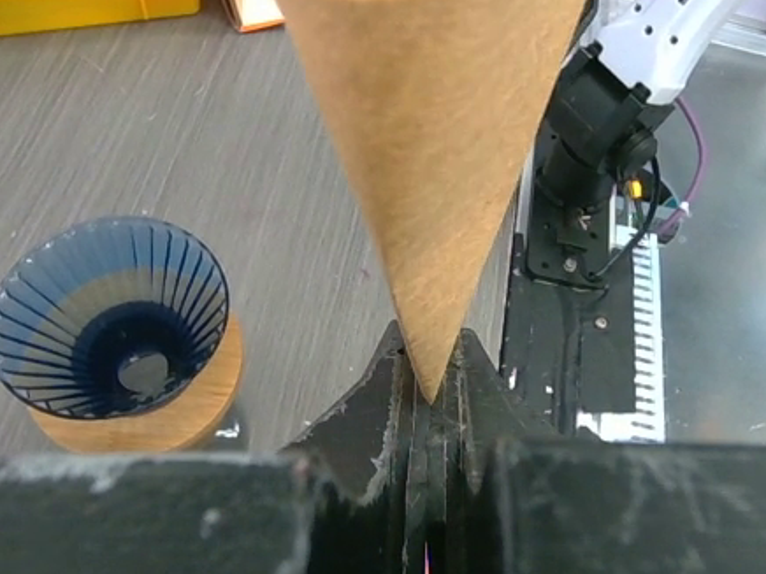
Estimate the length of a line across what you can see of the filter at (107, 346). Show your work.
True size ≈ 8.7 cm
Edge pixels: (107, 220), (107, 416)
Size in pixels = 416 − 220 = 196 px
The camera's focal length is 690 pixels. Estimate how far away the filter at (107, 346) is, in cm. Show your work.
Depth = focal length × true size / size in pixels = 690 × 8.7 / 196 = 30.6 cm
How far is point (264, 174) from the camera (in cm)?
56.9
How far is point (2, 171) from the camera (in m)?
0.527
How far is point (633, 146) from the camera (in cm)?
49.2
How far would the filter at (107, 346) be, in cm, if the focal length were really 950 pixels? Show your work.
Depth = focal length × true size / size in pixels = 950 × 8.7 / 196 = 42.2 cm
